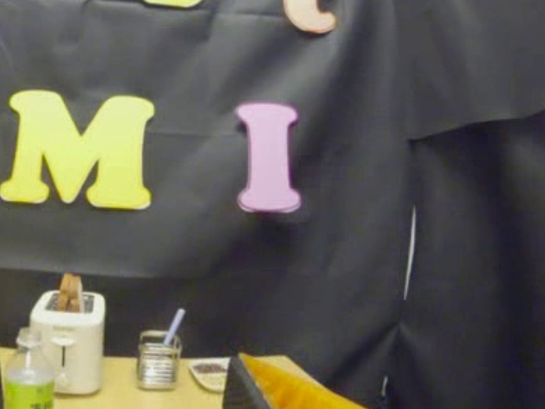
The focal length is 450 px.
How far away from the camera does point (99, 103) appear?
3.121 feet

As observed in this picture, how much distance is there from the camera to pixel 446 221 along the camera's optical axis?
1091 millimetres

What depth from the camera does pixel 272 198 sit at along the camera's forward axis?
3.563ft

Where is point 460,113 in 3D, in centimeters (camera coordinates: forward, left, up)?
(104.4, -49.5, 24.3)

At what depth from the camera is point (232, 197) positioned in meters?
1.046

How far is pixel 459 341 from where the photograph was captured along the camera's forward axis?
0.991 m

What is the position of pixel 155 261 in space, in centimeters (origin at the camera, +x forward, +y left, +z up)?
(97.1, 25.6, -14.7)

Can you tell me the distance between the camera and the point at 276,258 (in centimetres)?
108.5

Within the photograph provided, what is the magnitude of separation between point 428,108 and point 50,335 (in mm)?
1076

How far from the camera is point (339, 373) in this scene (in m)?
1.138

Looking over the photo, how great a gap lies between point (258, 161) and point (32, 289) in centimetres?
62.4

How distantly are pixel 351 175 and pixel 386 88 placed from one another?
0.304 meters

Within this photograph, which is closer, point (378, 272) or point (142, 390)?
point (142, 390)

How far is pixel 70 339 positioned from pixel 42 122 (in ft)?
1.875

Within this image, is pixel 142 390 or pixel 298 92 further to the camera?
pixel 298 92

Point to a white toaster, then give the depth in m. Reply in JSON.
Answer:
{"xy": [70, 338], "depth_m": 0.644}

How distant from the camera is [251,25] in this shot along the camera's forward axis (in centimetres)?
109.4

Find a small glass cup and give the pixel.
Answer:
(159, 359)
